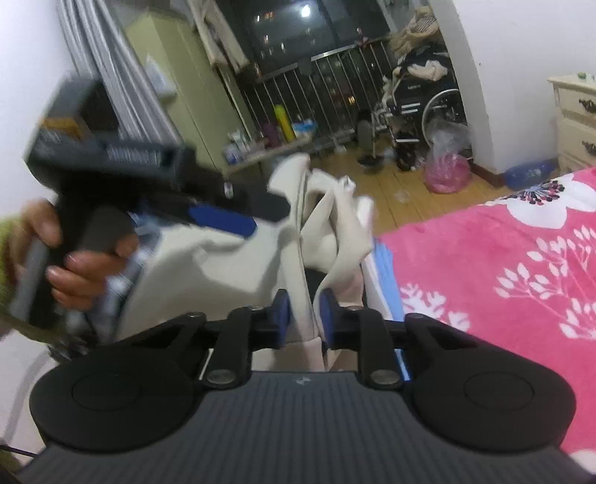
Q1. Given the pink floral cover at (502, 260) and the point at (451, 352), return the one farther from the camera.
A1. pink floral cover at (502, 260)

Q2. Given the point at (422, 37) and the point at (350, 138), return the one farther from the camera.
A2. point at (350, 138)

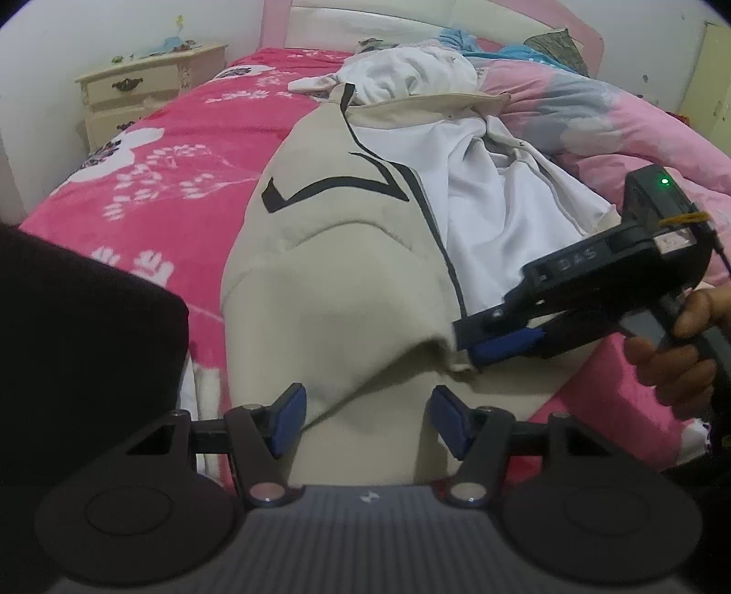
Q3. Given the nightstand at (146, 91) and the point at (210, 111), return the one farther from the camera.
A3. nightstand at (146, 91)

Q4. Given the point at (374, 136) and the point at (286, 61), return the one farther from the camera.
A4. point at (286, 61)

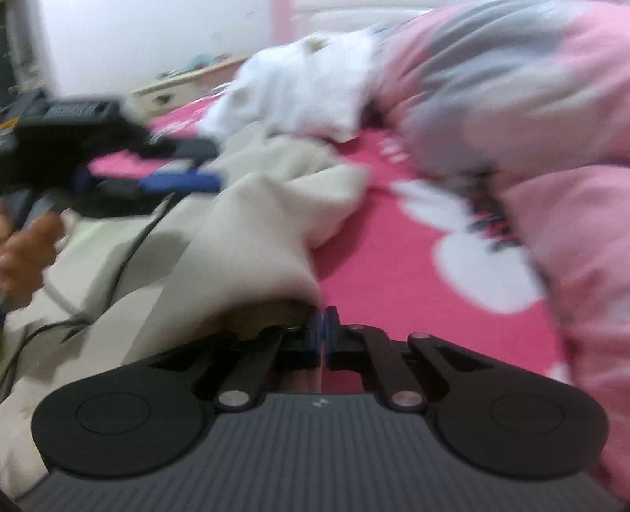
Q5. Given the pink flowered sheet at (394, 244) and the bedside table at (177, 91), return the one farther from the camera.
A5. bedside table

Q6. Given the point at (484, 463) and the point at (399, 301), return the one farther from the camera.
A6. point at (399, 301)

